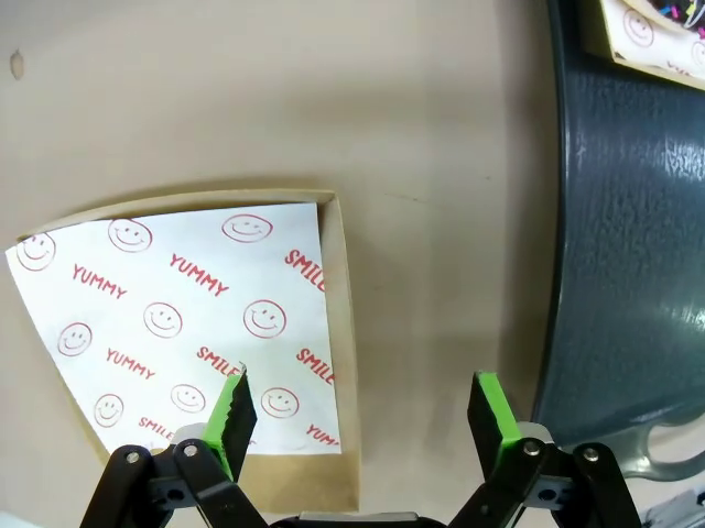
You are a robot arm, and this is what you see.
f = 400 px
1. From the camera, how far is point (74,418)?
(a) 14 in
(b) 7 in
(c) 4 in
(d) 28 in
b
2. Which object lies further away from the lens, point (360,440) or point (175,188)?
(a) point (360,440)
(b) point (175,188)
a
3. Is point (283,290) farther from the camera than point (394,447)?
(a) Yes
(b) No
b
